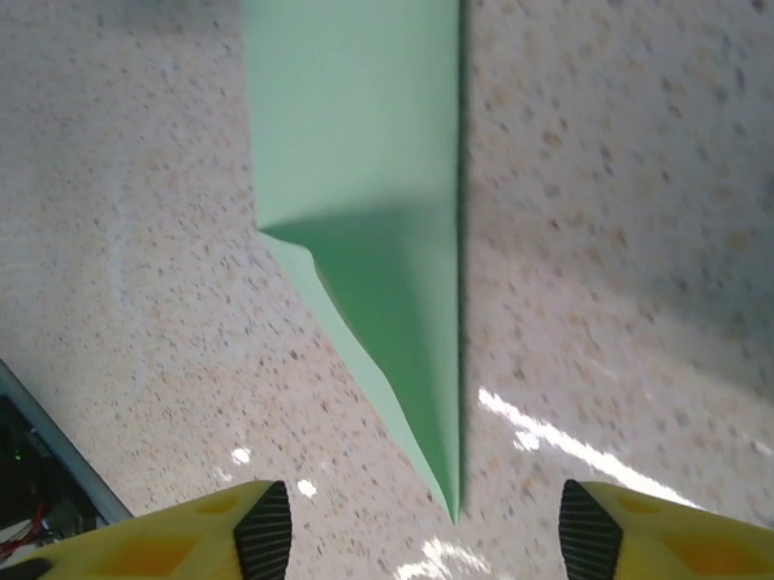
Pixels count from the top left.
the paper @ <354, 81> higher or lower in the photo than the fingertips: Higher
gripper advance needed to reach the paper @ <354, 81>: 4 inches
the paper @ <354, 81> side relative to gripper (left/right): Left
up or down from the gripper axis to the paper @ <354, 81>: Up
